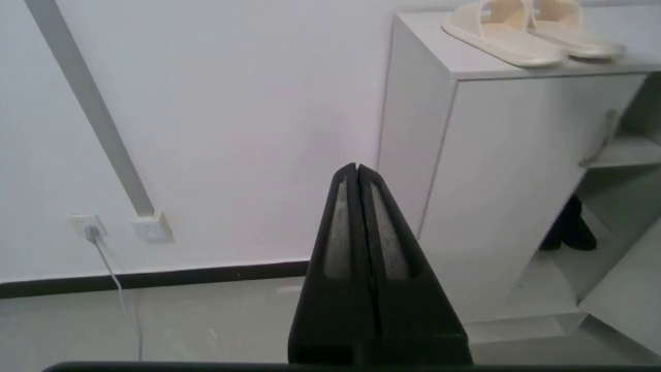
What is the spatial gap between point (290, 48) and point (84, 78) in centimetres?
35.2

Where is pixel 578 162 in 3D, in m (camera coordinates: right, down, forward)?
(0.339, -0.039, 0.455)

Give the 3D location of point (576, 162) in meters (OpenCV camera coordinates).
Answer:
(0.336, -0.039, 0.455)

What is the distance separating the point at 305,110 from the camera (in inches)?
25.59

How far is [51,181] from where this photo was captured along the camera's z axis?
702 millimetres

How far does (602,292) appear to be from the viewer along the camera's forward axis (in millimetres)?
721

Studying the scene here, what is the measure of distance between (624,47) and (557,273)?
0.66 metres

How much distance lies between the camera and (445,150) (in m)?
0.41

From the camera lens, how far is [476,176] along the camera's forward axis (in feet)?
1.45

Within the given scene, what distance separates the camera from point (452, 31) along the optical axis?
1.454 ft

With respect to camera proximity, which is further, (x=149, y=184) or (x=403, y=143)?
(x=149, y=184)

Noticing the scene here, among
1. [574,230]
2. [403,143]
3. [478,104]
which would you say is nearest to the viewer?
[478,104]

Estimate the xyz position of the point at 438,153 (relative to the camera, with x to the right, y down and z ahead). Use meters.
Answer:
(0.135, -0.047, 0.419)

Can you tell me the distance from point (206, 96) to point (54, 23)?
0.772 ft

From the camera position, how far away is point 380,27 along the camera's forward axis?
1.851 ft

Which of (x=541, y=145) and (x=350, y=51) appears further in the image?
(x=350, y=51)

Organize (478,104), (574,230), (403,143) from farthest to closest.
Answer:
(574,230) > (403,143) > (478,104)

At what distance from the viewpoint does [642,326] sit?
700 mm

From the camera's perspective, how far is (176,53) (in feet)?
1.83

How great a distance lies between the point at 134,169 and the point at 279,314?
508mm

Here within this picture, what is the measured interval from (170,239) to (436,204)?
673 millimetres

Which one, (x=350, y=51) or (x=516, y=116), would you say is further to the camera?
(x=350, y=51)

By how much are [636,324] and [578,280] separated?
12.5 centimetres
